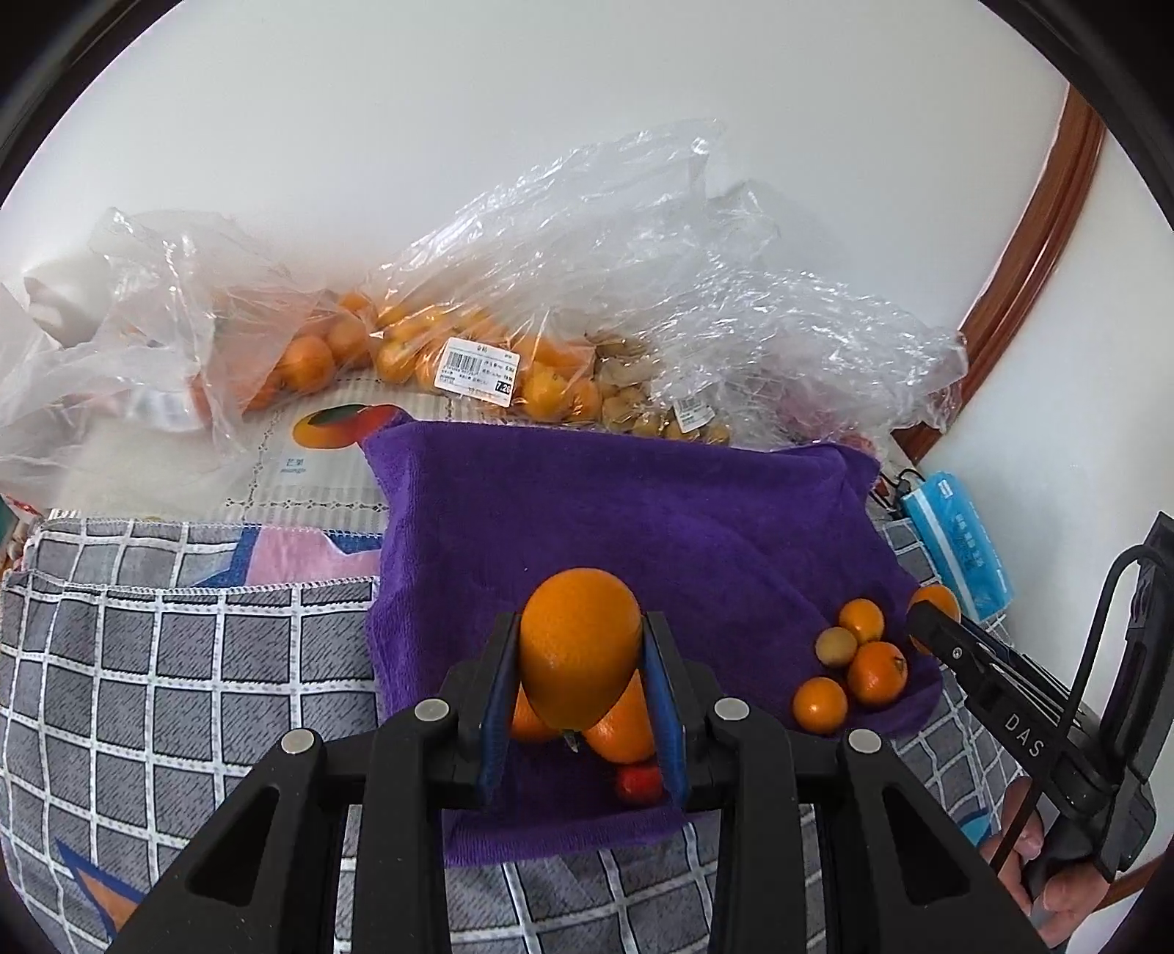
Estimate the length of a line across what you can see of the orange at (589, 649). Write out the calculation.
Physical size ≈ 2.9 cm
Edges: (519, 645), (638, 653)
Apparent size = √((638 − 519)² + (653 − 645)²) = 119 px
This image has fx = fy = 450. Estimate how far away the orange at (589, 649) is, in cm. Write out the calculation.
Depth = focal length × physical size / apparent size = 450 × 2.9 / 119 = 11.0 cm
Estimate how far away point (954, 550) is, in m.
0.32
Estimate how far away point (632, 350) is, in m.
0.32
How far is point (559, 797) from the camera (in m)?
0.16
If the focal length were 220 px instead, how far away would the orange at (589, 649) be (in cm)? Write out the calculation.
Depth = focal length × physical size / apparent size = 220 × 2.9 / 119 = 5.4 cm
